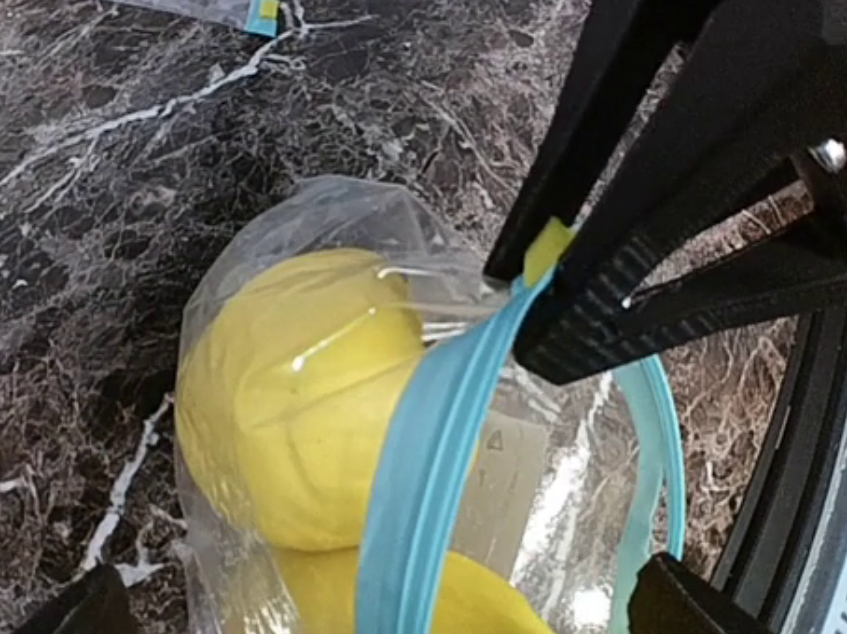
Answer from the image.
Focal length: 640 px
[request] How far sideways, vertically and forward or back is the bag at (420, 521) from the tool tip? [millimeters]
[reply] 4 millimeters right; 26 millimeters up; 6 millimeters back
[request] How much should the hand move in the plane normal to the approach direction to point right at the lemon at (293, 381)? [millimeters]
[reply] 18 millimeters left; 12 millimeters up
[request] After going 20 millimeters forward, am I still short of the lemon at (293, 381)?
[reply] yes
